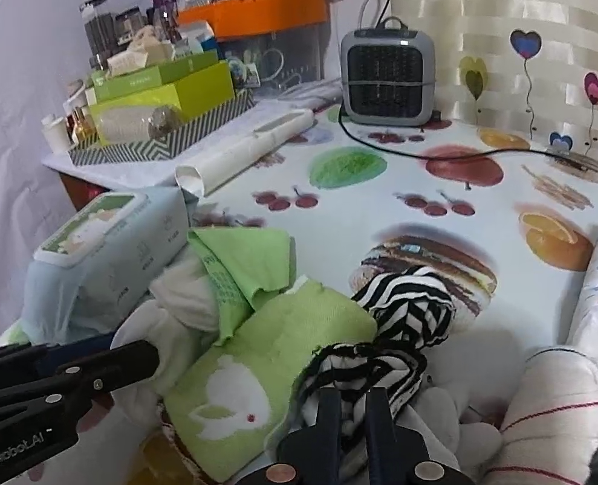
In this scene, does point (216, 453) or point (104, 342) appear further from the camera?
point (104, 342)

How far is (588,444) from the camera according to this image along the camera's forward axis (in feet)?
0.315

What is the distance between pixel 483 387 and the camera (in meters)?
0.167

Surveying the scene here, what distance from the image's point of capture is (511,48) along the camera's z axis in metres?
0.427

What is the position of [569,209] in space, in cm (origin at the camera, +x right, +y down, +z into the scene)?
(24.8, -4.2, 28.1)

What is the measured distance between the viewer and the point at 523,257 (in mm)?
239

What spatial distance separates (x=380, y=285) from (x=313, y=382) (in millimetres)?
66

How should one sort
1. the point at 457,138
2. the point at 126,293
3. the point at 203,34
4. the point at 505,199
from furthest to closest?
1. the point at 203,34
2. the point at 457,138
3. the point at 505,199
4. the point at 126,293

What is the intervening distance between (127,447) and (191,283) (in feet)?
0.342

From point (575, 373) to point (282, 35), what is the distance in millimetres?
708

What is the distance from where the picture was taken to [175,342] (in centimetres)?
17.6

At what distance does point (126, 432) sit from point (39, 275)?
13.6 cm

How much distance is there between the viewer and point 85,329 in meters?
0.219

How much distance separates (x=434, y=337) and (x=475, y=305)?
0.053 m

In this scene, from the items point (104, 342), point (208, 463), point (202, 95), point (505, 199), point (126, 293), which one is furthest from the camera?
point (202, 95)

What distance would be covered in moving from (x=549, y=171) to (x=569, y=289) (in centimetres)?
19.5

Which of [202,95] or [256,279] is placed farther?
[202,95]

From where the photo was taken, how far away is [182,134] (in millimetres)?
529

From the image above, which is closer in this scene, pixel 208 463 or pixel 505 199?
pixel 208 463

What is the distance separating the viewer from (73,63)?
0.815 m

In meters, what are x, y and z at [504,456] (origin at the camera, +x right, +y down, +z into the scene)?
(0.078, 0.080, 0.108)

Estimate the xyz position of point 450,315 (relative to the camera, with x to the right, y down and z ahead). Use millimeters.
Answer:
(78, 37, 179)

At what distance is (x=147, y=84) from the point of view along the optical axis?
537mm
